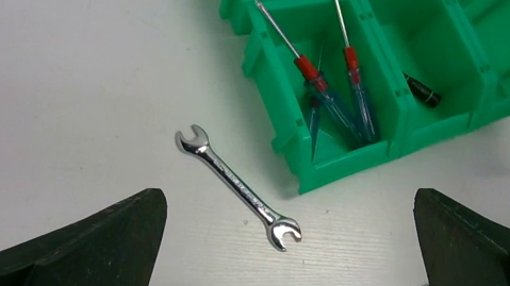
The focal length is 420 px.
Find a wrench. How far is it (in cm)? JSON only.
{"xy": [279, 225], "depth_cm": 40.8}
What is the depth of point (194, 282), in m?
0.369
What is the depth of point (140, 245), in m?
0.128
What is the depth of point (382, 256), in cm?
43.5
